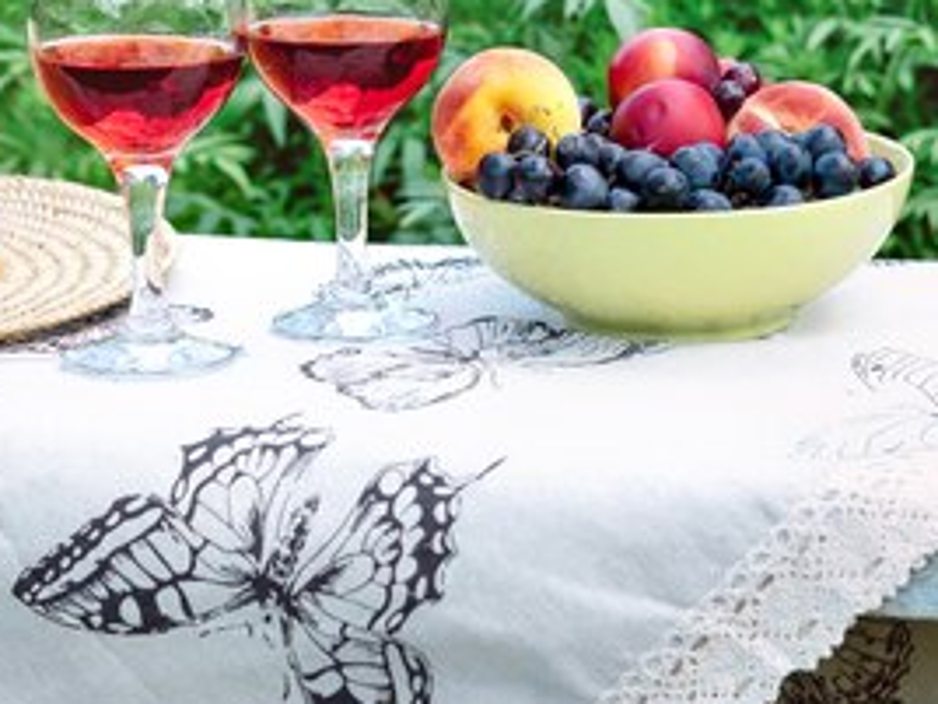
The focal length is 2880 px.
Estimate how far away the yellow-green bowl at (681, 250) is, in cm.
166.7
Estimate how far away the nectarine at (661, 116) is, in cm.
174.3
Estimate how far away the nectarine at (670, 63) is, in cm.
183.6
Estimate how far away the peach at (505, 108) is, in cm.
179.8
